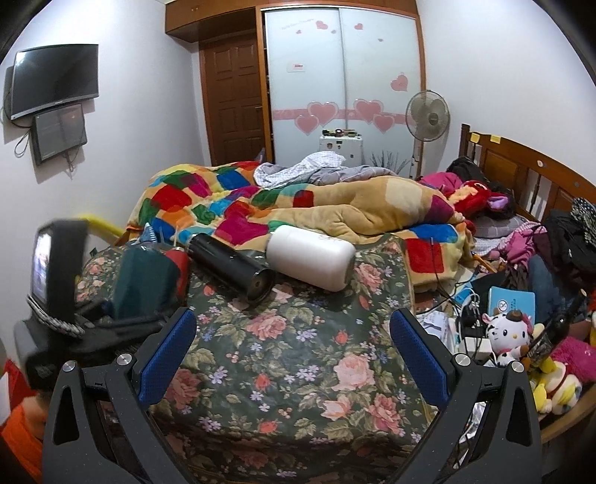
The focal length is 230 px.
(1) Using depth, how far is the point at column 240, row 365 from the teal cup located at column 143, row 281?
Solution: Approx. 174 mm
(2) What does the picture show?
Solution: A cluttered bedroom seen past two gripper jaws with blue pads, with a black and a white cylindrical object lying on a dark floral cover, a colourful blanket behind them, and clothes and toys piled on the right.
(3) Which has more distance from the camera: the teal cup located at column 143, row 281 or the point at column 416, row 341?
Solution: The teal cup located at column 143, row 281
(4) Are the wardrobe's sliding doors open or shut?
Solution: Shut
(5) If I'm looking through this camera, how far away is the floral bedcover located at column 291, row 354?
Solution: Approx. 288 mm
(6) Is the point at column 249, row 303 nearer the camera than the point at column 107, row 270, or is it the reverse?
Solution: The point at column 249, row 303
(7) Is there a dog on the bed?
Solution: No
